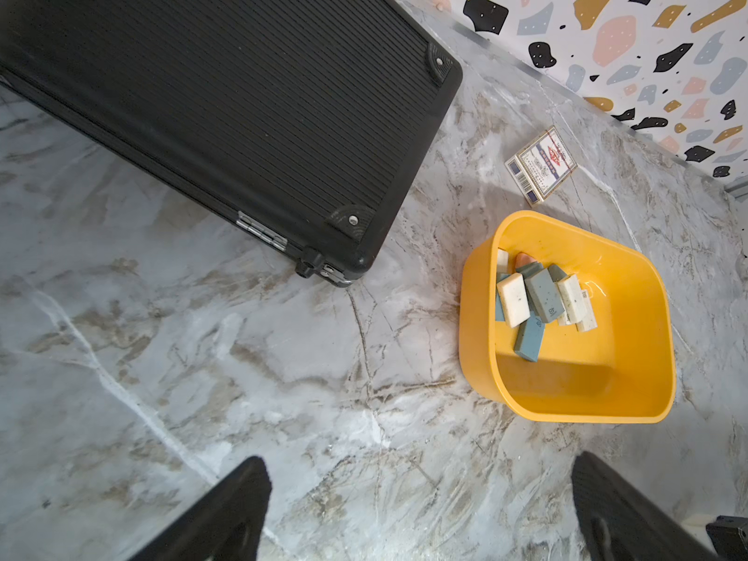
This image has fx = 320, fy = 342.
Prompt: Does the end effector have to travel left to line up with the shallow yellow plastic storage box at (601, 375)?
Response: No

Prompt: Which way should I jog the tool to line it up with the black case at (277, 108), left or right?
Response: Left

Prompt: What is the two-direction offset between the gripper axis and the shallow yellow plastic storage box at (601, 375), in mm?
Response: Right 211 millimeters, then down 159 millimeters

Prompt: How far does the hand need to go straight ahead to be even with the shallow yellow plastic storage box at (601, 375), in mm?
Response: 224 millimeters

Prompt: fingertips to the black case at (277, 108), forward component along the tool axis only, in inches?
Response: 6.3 inches

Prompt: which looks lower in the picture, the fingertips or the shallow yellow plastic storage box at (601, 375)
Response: The fingertips

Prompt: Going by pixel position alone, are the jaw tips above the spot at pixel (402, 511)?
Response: Yes

